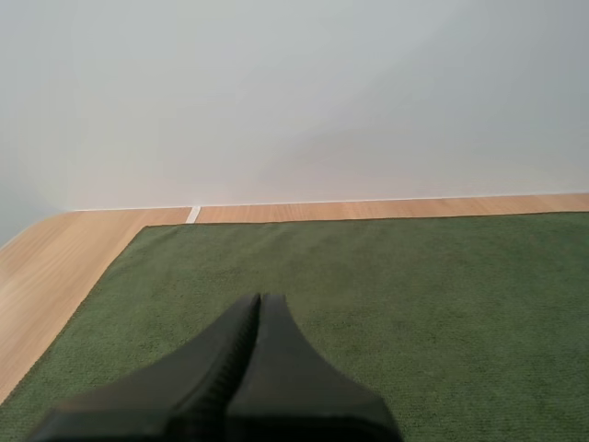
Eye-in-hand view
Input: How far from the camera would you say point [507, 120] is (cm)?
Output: 43.9 cm
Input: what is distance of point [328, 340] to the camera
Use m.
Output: 0.285 m
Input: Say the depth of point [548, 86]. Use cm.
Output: 41.8 cm
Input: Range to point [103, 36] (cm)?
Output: 38.7 cm
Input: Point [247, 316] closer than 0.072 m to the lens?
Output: no
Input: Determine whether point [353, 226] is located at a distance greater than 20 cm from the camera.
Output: yes
